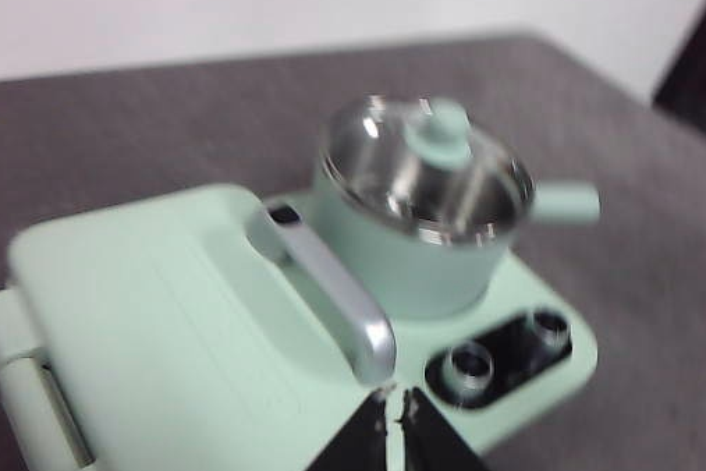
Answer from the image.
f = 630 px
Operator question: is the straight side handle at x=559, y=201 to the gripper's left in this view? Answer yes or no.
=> No
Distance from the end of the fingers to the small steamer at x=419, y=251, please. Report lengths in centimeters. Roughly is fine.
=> Estimated at 28 cm.
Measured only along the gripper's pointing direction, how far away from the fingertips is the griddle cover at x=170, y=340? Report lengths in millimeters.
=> It's 220 mm.
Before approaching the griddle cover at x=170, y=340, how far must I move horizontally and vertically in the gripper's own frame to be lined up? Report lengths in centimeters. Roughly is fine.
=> Shift 13 cm left and 10 cm down.
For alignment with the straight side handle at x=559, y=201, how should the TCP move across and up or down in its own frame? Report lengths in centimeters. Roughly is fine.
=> Shift 13 cm right and 7 cm down.
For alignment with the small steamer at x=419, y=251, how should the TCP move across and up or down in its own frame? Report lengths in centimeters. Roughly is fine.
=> The gripper should go 1 cm right and 7 cm down.
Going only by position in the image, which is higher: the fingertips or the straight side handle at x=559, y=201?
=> The straight side handle at x=559, y=201 is higher in the image.
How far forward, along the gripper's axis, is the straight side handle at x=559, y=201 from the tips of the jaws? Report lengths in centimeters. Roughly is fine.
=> The straight side handle at x=559, y=201 is 39 cm ahead.
